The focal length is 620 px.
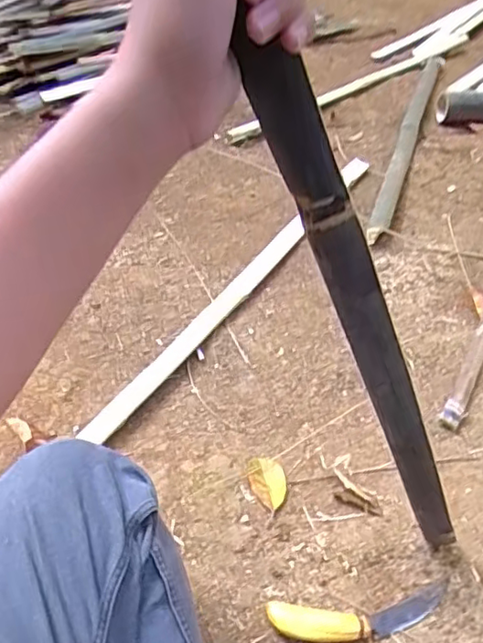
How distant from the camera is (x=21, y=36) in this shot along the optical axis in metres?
1.56

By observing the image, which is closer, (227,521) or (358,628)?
(358,628)

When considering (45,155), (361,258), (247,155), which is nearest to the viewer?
(45,155)

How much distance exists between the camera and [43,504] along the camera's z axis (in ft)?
1.66

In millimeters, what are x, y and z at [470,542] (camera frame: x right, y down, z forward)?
(278, 268, 729)

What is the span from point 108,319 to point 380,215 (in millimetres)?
552

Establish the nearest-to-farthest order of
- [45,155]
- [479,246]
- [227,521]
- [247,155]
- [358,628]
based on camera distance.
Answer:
1. [45,155]
2. [358,628]
3. [227,521]
4. [479,246]
5. [247,155]

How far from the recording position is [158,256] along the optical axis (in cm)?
115.9

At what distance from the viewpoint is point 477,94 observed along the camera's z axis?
1.67 m

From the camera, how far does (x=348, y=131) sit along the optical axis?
150.9 centimetres

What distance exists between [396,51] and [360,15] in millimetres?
266

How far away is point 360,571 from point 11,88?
52.46 inches

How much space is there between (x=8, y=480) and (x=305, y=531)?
14.77 inches

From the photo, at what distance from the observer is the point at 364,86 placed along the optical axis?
1.71 m

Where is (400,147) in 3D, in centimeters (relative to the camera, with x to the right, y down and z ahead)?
(34.6, -37.2, 143.7)

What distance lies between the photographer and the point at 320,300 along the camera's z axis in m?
1.06

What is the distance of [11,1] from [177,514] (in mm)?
1369

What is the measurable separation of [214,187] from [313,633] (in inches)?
36.34

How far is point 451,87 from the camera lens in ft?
5.55

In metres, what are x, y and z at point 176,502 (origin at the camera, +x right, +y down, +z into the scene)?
(-0.084, 0.232, 0.773)

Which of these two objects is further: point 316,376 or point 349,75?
point 349,75

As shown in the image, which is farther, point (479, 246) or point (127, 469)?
point (479, 246)

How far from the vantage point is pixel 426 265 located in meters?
1.15
